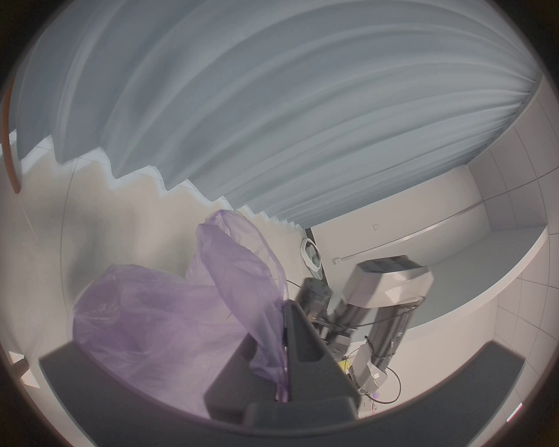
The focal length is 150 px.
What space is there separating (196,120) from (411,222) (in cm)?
237.8

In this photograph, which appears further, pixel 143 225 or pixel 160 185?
pixel 160 185

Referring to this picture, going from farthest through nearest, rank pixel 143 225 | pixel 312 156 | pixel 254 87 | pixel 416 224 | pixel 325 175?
1. pixel 416 224
2. pixel 325 175
3. pixel 312 156
4. pixel 143 225
5. pixel 254 87

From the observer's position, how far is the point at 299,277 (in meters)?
1.44

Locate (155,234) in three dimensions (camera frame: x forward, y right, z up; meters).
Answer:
(0.434, -0.430, -0.037)

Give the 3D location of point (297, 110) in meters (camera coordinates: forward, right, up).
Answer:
(0.420, 0.059, 0.369)

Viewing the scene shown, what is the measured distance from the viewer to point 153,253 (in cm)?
40.7

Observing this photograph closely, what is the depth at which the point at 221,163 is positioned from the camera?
21.82 inches

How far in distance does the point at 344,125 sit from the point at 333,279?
199.6cm

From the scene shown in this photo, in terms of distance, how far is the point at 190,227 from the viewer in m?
0.58

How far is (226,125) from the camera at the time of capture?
365mm

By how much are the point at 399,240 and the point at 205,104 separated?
2.34m

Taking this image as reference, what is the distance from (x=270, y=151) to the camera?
526mm

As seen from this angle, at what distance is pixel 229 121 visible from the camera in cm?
35.9

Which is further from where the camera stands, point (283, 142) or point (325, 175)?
point (325, 175)

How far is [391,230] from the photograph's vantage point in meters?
1.74

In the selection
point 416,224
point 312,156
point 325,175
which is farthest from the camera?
point 416,224

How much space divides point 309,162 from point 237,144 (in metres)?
0.32

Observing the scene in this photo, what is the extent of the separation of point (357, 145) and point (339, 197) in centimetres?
59.6

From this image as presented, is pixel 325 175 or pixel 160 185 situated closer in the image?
pixel 160 185

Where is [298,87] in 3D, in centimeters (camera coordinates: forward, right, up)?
(29.7, 4.9, 34.1)

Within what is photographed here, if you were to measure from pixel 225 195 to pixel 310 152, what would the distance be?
0.48m

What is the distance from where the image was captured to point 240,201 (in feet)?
2.64
